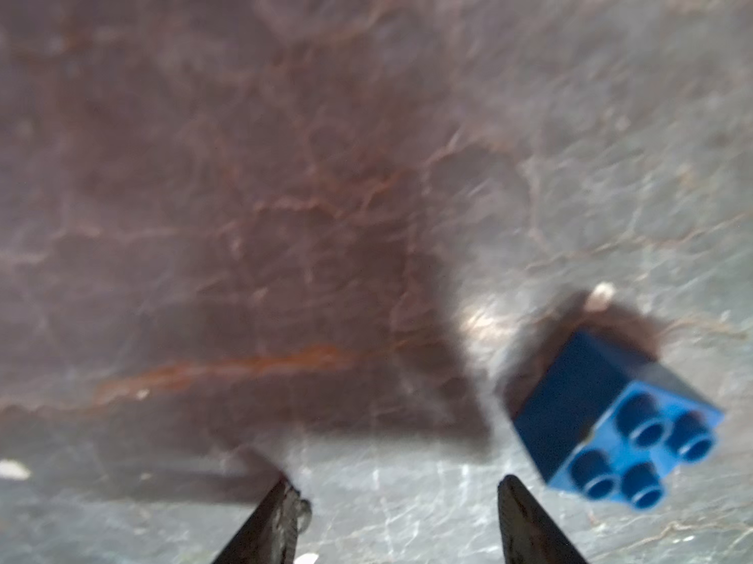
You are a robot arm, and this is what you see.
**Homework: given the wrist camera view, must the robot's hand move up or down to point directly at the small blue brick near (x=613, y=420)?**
Up.

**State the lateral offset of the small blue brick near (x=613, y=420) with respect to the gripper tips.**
Right 4.6 cm.

